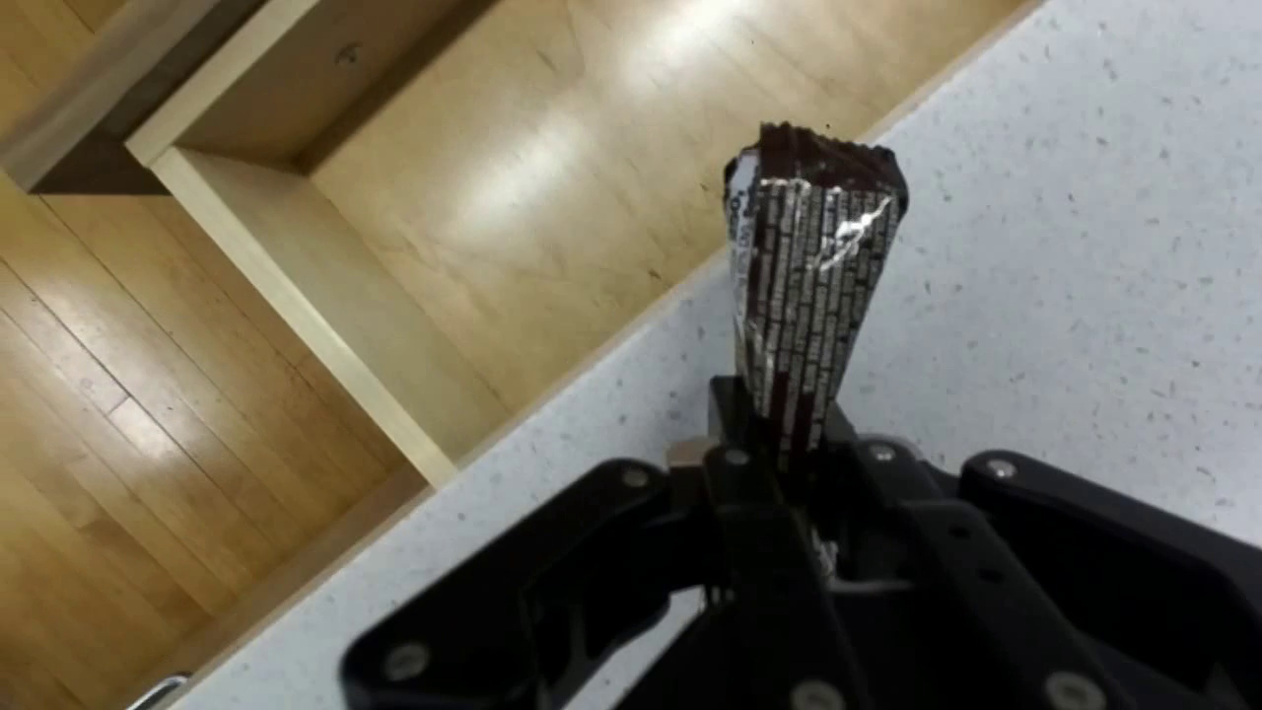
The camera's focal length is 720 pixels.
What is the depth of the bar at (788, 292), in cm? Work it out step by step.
Actual size ≈ 5.3 cm
Edge pixels: (756, 414), (829, 138)
Size in pixels = √((829 − 756)² + (414 − 138)²) = 285 px
Distance from the camera = focal length × actual size / size in pixels = 720 × 5.3 / 285 = 13.4 cm
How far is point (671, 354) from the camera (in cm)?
21.1
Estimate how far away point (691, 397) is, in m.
0.21
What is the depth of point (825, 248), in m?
0.13
